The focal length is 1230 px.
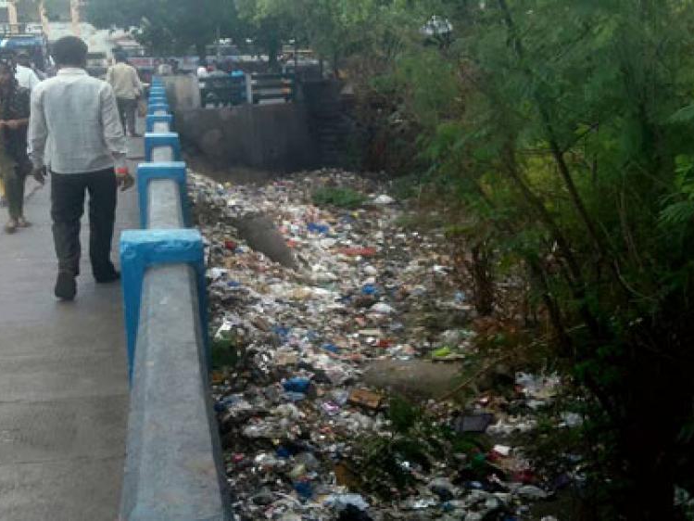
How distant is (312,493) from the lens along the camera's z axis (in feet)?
18.5

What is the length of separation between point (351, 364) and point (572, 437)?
2879mm

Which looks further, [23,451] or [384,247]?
[384,247]

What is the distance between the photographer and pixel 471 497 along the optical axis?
585 cm

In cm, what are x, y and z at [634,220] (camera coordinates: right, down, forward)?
(108, -15, 469)

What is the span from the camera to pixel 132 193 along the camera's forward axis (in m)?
14.4

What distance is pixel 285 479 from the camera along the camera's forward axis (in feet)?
18.9

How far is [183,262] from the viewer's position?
15.3ft

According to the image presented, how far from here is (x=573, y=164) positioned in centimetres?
487

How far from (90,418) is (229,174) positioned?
55.8ft

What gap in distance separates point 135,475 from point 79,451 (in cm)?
272

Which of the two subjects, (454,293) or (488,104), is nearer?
(488,104)

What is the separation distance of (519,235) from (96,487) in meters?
2.02

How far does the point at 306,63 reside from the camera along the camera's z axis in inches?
1230

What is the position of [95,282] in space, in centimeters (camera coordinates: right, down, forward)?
(-177, 15, 859)

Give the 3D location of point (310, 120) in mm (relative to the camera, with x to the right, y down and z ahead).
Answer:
(-691, -2667, 23475)

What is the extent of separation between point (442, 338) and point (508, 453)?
2729 millimetres

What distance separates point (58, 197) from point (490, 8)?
14.2 feet

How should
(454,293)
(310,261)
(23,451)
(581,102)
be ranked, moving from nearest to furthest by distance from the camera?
(581,102), (23,451), (454,293), (310,261)

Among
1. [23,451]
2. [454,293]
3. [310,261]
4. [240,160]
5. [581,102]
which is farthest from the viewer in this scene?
[240,160]

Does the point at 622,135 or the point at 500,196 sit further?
the point at 500,196

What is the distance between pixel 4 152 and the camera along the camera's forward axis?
10796 millimetres

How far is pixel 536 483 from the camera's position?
6.04 m
